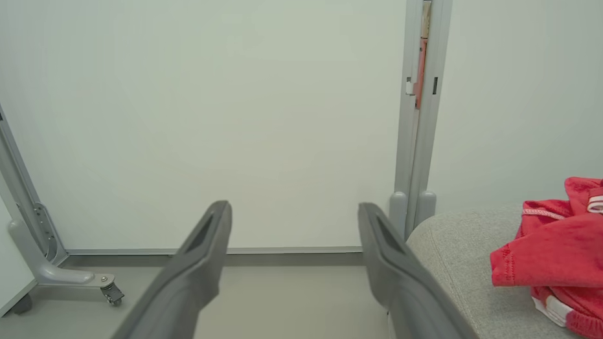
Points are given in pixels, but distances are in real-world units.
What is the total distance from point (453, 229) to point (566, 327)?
183 millimetres

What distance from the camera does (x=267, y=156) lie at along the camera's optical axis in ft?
2.476

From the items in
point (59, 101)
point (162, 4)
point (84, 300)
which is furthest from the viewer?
point (84, 300)

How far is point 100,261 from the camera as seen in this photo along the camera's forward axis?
91.5 centimetres

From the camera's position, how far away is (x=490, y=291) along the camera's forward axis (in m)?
0.332

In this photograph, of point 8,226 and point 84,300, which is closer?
point 8,226

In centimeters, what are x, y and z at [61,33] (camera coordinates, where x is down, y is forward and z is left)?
(-29.7, 66.1, 52.2)

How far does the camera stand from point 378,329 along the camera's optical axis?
68.0 cm

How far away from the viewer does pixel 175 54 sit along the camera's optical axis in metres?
0.675

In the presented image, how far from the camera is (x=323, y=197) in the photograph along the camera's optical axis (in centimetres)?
78.9

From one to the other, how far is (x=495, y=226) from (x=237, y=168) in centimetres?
54.1

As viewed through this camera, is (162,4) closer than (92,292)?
Yes

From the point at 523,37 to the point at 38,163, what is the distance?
1.152 metres

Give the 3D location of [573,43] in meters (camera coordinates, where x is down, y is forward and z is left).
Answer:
(-0.246, 0.638, -0.530)

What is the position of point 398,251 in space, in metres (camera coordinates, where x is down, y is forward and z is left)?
(0.023, 0.088, -0.027)

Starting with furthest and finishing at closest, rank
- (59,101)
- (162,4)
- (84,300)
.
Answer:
(84,300) → (59,101) → (162,4)

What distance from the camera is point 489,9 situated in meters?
0.626

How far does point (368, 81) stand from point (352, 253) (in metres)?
0.491

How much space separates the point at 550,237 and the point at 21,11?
984mm

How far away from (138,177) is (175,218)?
143 mm

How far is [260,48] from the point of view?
668mm

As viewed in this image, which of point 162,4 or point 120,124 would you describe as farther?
point 120,124

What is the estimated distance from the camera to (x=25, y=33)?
662mm
